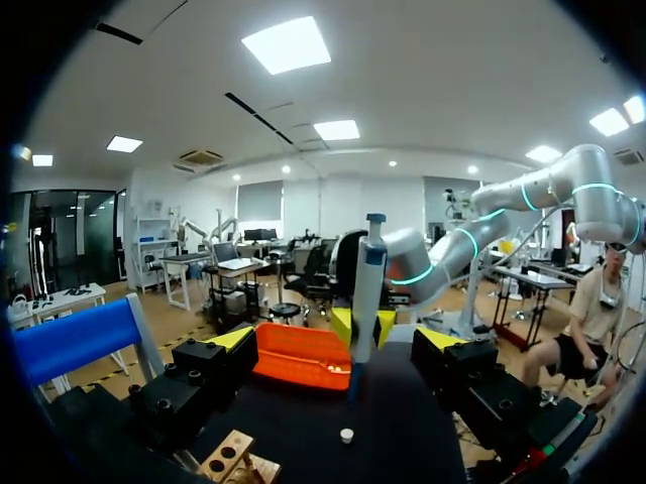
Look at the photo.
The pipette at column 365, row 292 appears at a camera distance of 0.18 m.
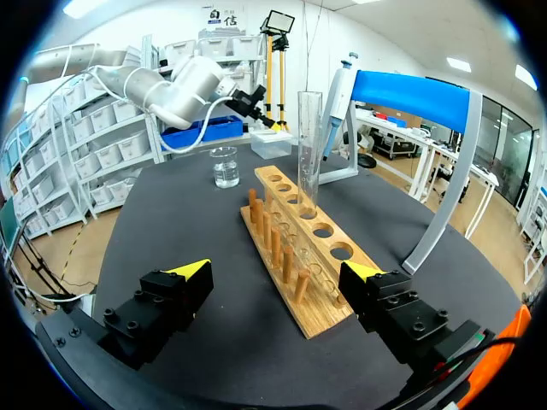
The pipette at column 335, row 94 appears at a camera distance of 0.28 m.
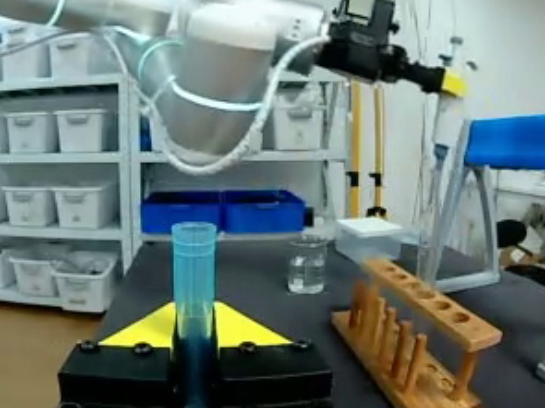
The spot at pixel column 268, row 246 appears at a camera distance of 0.90 m.
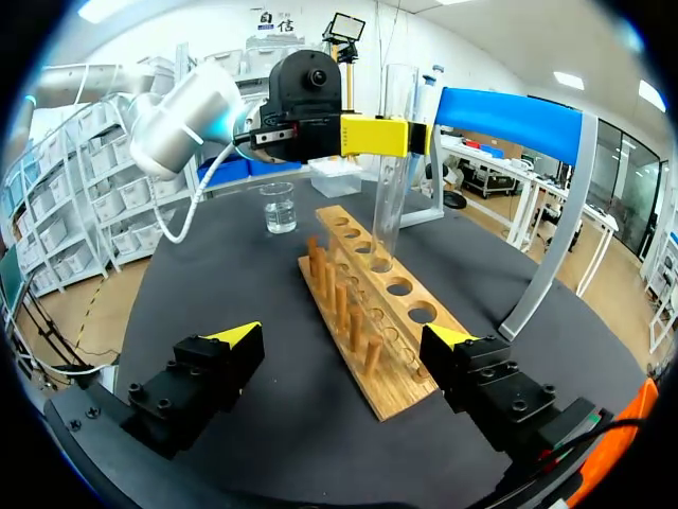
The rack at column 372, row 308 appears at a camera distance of 0.24 m.
